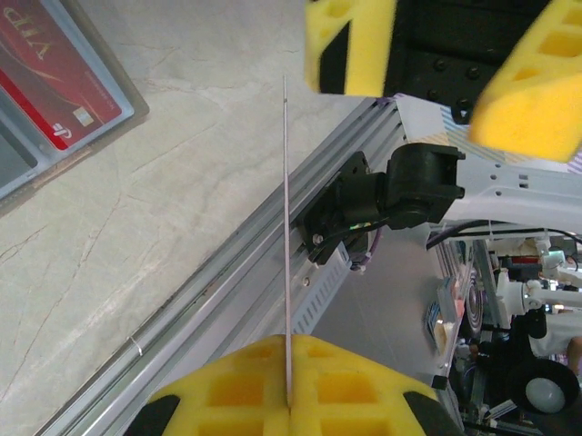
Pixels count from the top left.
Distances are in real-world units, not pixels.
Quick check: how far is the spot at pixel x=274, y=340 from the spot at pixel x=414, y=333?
Around 657 millimetres.
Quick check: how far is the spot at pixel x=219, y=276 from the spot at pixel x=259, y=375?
Around 254 millimetres.
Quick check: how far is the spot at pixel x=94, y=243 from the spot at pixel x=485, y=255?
Around 1223 millimetres.
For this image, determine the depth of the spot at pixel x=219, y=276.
Around 317 millimetres.
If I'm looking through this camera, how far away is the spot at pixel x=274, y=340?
Around 85 millimetres.
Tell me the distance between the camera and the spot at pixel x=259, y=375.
Around 69 millimetres.
